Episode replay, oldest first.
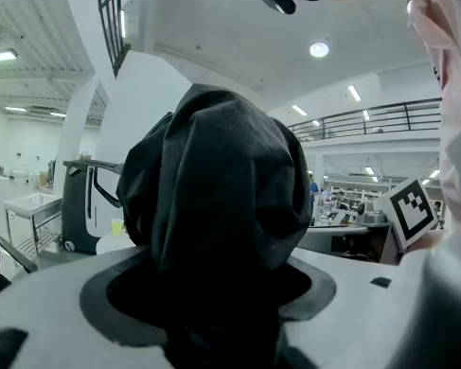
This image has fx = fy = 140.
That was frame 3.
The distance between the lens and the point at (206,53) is 4.24 meters.
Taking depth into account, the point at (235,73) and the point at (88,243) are 7.34 meters apart.
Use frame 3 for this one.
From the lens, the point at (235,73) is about 5.39 meters away.
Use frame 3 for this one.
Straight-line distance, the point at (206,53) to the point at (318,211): 6.98 meters.
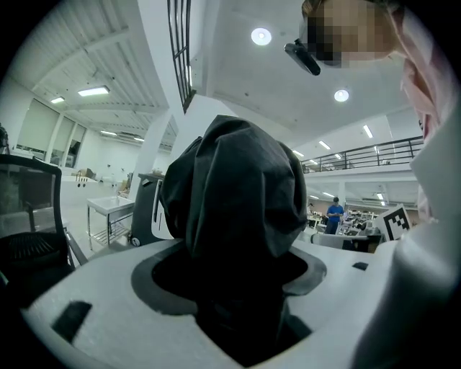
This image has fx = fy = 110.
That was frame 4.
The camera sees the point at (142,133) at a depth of 3.49 meters.
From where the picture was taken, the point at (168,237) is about 1.24 meters away.
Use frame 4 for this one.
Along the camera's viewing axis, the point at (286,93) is 3.75 meters out.
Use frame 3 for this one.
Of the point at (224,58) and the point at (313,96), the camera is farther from the point at (313,96).
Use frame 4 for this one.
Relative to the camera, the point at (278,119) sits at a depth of 5.68 meters.
